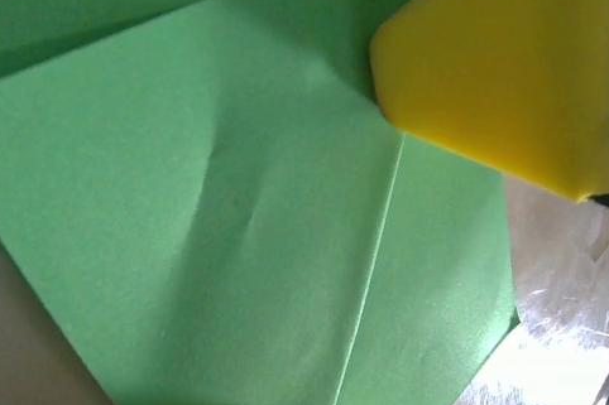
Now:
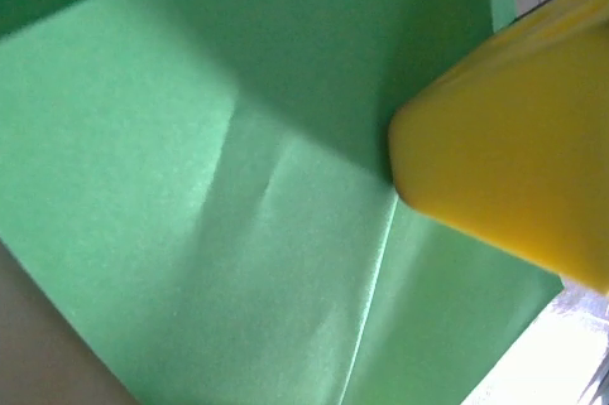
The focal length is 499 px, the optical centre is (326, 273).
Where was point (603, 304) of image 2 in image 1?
[600, 320]
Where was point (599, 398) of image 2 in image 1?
out of view
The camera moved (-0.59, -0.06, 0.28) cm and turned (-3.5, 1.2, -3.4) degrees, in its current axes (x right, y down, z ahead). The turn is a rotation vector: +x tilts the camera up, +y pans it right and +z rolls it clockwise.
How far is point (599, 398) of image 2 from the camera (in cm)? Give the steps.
In image 1: out of view, so can't triangulate
Estimated depth ≈ 23.3 cm
